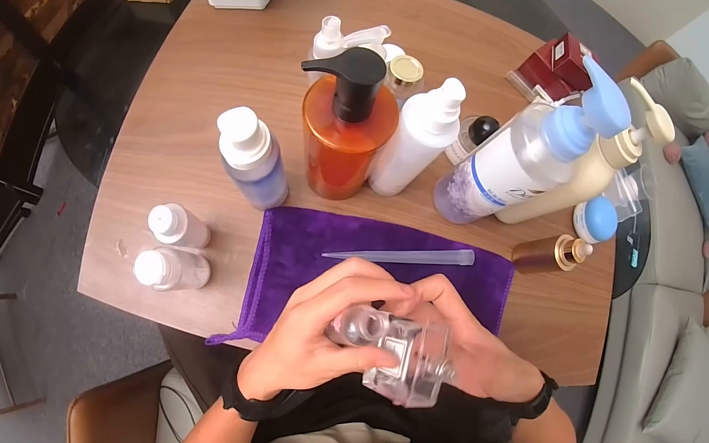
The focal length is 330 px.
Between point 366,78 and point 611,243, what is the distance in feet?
1.554

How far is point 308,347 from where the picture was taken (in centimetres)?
23.6

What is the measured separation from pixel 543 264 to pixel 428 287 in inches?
8.68

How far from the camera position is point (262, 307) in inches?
12.25

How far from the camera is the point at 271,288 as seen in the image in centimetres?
31.6

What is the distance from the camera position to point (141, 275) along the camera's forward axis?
0.203 m

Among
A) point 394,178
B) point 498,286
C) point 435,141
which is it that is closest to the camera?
point 435,141

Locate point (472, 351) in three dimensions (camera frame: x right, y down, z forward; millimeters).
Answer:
(95, 103, 235)

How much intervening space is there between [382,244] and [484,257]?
12.2 cm

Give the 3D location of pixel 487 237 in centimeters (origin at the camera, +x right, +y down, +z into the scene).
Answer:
(15.6, 1.8, 36.1)

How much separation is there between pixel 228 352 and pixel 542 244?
415mm

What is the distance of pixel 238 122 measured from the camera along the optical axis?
0.186 meters

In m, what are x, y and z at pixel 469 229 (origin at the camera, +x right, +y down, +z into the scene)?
(0.132, 0.008, 0.360)

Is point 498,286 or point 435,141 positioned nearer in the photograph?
point 435,141

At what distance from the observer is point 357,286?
221 millimetres

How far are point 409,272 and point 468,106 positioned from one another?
0.749 ft

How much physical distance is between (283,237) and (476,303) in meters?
0.222

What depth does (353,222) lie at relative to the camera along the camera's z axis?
335mm

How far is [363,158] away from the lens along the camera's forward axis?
30.0 centimetres

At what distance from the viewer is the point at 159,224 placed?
221 mm

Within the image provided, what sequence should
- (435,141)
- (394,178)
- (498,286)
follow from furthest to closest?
(498,286) > (394,178) > (435,141)
